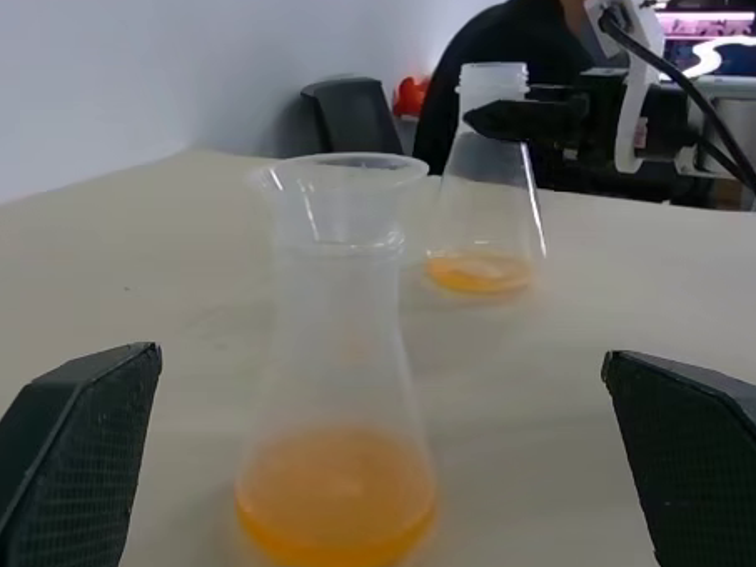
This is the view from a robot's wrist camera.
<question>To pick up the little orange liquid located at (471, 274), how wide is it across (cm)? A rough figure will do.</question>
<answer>3 centimeters</answer>
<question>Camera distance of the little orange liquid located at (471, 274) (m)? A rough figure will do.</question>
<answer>0.48 meters</answer>
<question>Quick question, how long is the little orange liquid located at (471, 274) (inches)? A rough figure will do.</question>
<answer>3 inches</answer>
